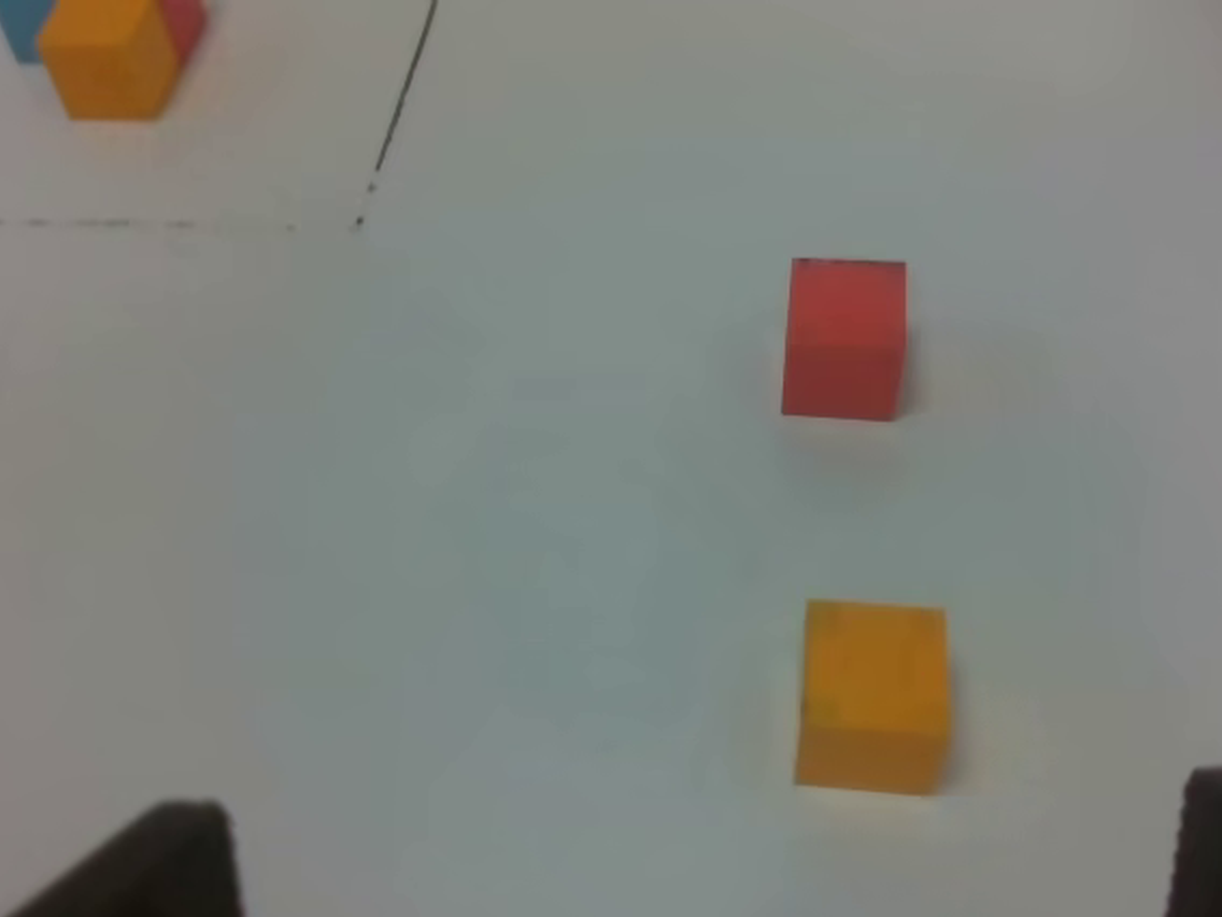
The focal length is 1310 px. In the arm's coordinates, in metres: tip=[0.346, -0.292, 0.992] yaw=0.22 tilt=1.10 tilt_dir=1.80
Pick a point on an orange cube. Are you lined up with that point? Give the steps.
Orange cube: pixel (876, 694)
Where the gripper would land if lowered vertically: below the image
Gap right in the image ≈ 0.065 m
Gap up in the image ≈ 0.137 m
Image right, in the arm's axes = (cos(yaw), sin(yaw)) = (cos(0.22), sin(0.22)) = (0.976, 0.218)
Image up, in the arm's axes = (-sin(yaw), cos(yaw)) = (-0.218, 0.976)
Move = gap right * image right + gap up * image up = 0.065 * (0.976, 0.218) + 0.137 * (-0.218, 0.976) = (0.034, 0.148) m
Target = tip + move = (0.346, -0.292) + (0.034, 0.148) = (0.380, -0.144) m
Distance to move = sqrt(0.034^2 + 0.148^2) = 0.152 m
Lined up (within 0.02 m)? 0.152 >= 0.02, so no
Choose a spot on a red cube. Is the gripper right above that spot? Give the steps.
Red cube: pixel (844, 336)
Where the gripper would land if lowered vertically: below the image
Gap right in the image ≈ 0.071 m
Gap up in the image ≈ 0.273 m
Image right, in the arm's axes = (cos(yaw), sin(yaw)) = (cos(0.22), sin(0.22)) = (0.976, 0.218)
Image up, in the arm's axes = (-sin(yaw), cos(yaw)) = (-0.218, 0.976)
Move = gap right * image right + gap up * image up = 0.071 * (0.976, 0.218) + 0.273 * (-0.218, 0.976) = (0.010, 0.282) m
Target = tip + move = (0.346, -0.292) + (0.010, 0.282) = (0.356, -0.010) m
Distance to move = sqrt(0.010^2 + 0.282^2) = 0.282 m
Lined up (within 0.02 m)? 0.282 >= 0.02, so no
